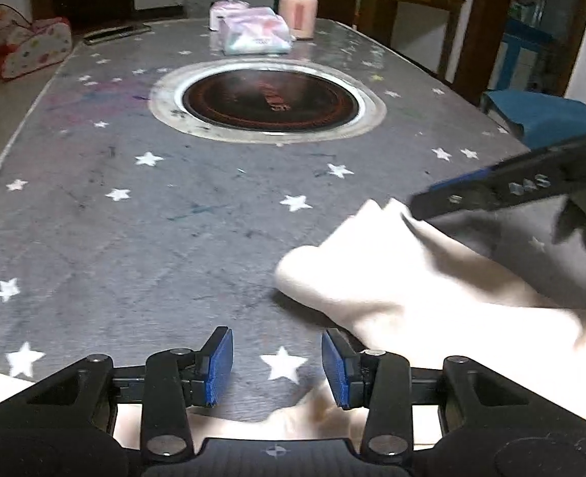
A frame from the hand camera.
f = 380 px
From this vantage point, how far off is the table at pixel <81, 212> (mm)? Use a full sentence.
Answer: In this image, the depth of the table at pixel <81, 212> is roughly 282 millimetres.
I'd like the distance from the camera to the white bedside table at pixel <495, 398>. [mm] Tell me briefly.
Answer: There isn't a white bedside table in this view.
How far does point <123, 293> lie from the point of view of this shot (mm)? Tell me briefly.
Answer: The camera is separated from point <123, 293> by 227 millimetres.
Tell me how far into the scene point <193, 182> sits, measured from the camera. [mm] Use a full sentence.
Answer: As far as I can tell, point <193, 182> is 322 millimetres from the camera.
